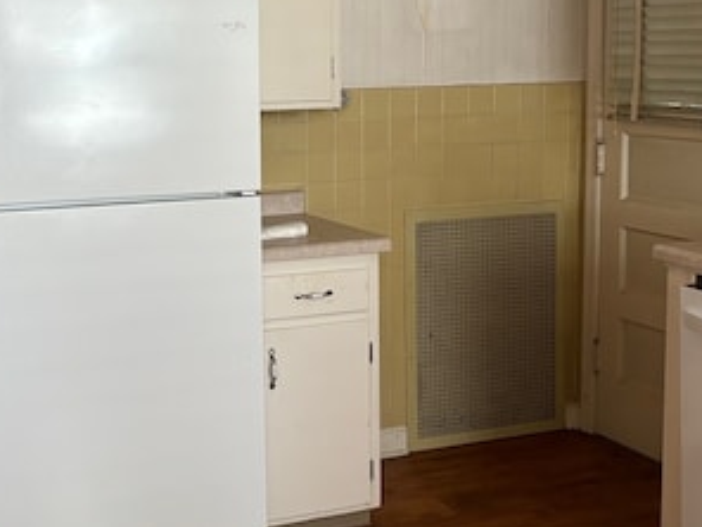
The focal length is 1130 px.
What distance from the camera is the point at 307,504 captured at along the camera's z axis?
349 centimetres

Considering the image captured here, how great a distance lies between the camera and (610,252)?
4.46 metres

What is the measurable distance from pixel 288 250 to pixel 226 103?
55 cm

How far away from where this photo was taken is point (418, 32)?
4181 millimetres

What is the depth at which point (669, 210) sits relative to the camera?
4174mm

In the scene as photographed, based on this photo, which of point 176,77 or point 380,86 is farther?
point 380,86

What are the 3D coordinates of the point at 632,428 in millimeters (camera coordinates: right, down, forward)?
(1045, 612, 4441)

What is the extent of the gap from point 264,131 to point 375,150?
1.47 feet

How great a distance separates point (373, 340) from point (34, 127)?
130 cm

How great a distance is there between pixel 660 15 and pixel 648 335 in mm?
1167

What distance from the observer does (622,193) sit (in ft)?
14.5

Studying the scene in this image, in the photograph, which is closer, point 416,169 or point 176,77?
point 176,77

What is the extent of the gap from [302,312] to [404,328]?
965mm

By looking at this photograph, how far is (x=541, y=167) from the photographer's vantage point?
449cm

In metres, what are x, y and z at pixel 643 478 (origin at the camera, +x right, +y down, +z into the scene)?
(1.01, 0.74, 4.16)

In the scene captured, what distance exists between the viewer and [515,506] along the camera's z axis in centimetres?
388

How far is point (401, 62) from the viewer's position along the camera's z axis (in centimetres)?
416

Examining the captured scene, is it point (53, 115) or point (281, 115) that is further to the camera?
point (281, 115)

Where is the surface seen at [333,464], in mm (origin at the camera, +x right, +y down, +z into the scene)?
(-59, 608, 3515)

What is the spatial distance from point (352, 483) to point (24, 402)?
115 cm

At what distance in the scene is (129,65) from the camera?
2.81 meters
